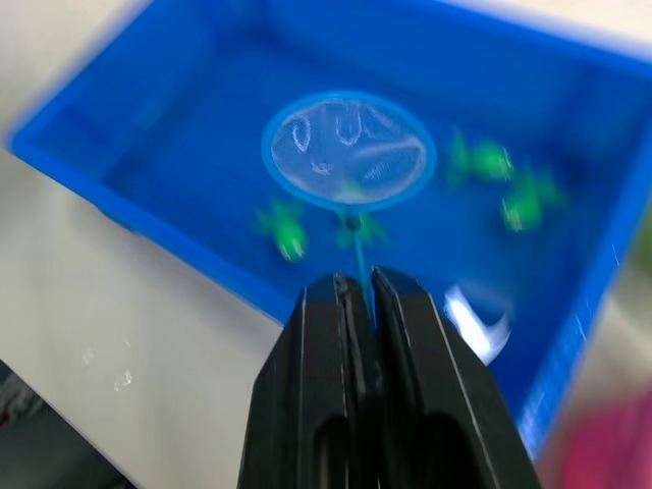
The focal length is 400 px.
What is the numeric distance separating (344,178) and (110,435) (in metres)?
0.186

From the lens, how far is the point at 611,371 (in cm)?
18.2

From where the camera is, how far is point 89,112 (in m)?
0.239

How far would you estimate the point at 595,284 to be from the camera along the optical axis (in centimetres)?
15.2

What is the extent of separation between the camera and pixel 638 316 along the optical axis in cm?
19.1

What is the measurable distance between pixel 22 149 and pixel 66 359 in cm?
12.2

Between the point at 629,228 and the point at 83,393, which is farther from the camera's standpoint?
the point at 83,393

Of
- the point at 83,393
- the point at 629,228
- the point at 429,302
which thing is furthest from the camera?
the point at 83,393

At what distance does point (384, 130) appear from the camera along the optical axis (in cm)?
21.1

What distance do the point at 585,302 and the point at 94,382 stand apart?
25.0cm

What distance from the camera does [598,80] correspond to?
19.8 centimetres

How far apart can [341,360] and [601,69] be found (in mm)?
214

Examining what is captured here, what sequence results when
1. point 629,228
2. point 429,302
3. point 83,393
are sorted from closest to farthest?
point 429,302 → point 629,228 → point 83,393

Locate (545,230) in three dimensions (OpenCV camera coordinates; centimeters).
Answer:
(11.7, -0.7, 21.1)

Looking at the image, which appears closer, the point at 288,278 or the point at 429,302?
the point at 429,302

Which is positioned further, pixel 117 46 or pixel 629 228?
pixel 117 46

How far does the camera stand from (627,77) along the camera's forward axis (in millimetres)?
190

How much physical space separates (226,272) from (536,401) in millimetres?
128

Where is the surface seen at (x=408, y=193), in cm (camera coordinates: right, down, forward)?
(3.8, -2.3, 18.6)

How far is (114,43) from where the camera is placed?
23.5cm

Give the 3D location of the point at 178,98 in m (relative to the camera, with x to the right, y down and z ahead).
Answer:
(-0.102, -0.101, 0.276)

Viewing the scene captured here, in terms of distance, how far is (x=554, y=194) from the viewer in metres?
0.218

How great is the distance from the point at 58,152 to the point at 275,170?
0.133 metres
